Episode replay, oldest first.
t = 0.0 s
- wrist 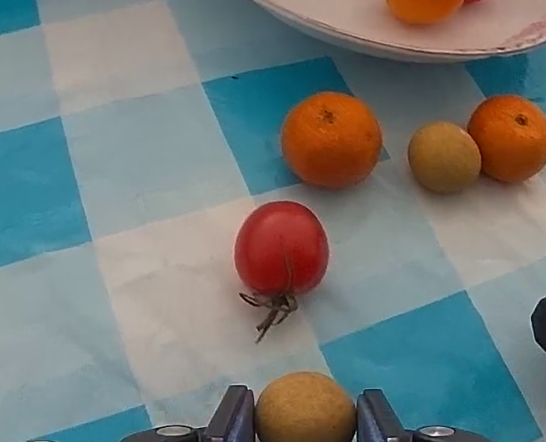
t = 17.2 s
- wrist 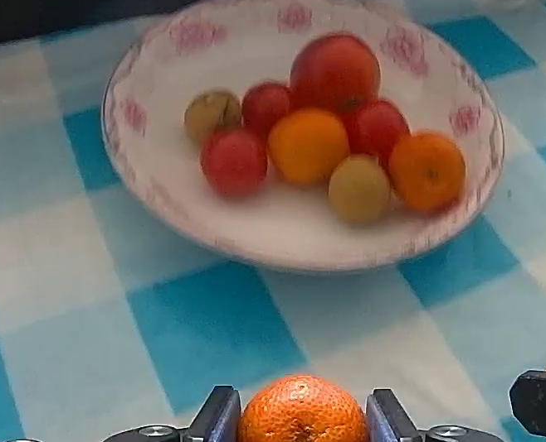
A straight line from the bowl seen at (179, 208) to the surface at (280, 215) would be 44mm long.
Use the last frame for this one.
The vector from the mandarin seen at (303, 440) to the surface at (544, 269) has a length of 181mm.
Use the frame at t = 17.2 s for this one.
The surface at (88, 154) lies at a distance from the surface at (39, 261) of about 62mm.
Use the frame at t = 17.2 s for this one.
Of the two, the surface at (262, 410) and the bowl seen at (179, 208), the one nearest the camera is the surface at (262, 410).
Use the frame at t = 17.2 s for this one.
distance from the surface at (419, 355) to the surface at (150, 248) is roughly 119mm
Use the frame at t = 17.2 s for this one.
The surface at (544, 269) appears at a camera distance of 266mm.
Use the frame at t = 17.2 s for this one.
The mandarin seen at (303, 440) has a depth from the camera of 131mm.
